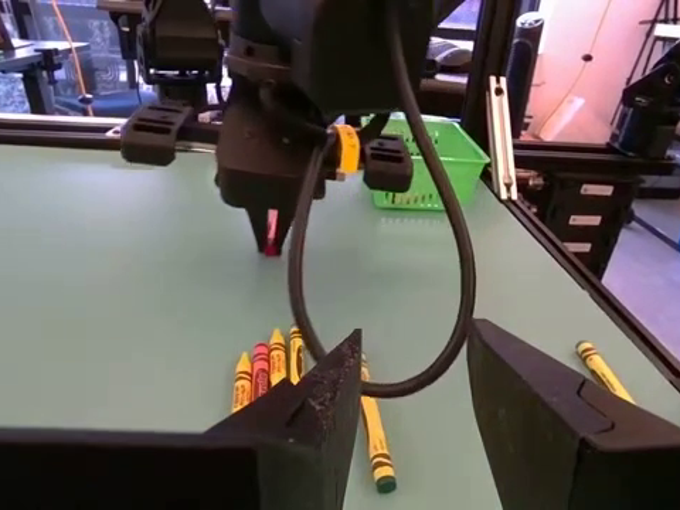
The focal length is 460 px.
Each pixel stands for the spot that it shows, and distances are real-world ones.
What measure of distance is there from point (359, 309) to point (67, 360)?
0.17 m

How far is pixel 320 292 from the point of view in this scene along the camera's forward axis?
1.035 ft

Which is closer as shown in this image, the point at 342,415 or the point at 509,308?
the point at 342,415

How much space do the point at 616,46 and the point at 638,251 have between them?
4.801 feet

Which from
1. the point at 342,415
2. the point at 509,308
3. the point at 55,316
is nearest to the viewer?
the point at 342,415

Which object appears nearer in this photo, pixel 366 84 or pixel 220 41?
pixel 366 84

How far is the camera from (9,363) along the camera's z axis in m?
0.24

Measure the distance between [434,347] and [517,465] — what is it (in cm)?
19.8

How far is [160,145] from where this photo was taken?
0.891 ft

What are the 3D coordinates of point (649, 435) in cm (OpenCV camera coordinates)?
(3.8, 2.2, 5.3)

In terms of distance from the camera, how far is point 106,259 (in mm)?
340

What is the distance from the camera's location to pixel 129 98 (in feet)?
8.03

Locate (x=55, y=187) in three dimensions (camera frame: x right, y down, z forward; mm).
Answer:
(-269, -64, 448)

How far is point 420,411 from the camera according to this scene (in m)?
0.23

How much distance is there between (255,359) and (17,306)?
0.16 m

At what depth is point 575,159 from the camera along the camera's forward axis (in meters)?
0.58

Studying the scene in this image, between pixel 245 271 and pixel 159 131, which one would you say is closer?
pixel 159 131

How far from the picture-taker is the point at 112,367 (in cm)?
24.6

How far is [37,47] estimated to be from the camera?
194.1 centimetres

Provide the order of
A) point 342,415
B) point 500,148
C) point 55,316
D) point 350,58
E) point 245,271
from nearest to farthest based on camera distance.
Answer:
1. point 342,415
2. point 350,58
3. point 55,316
4. point 245,271
5. point 500,148

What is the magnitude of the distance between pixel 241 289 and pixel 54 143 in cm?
38.8

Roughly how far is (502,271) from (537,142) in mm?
335

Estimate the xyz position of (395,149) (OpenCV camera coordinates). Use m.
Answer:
(0.037, -0.069, 0.298)
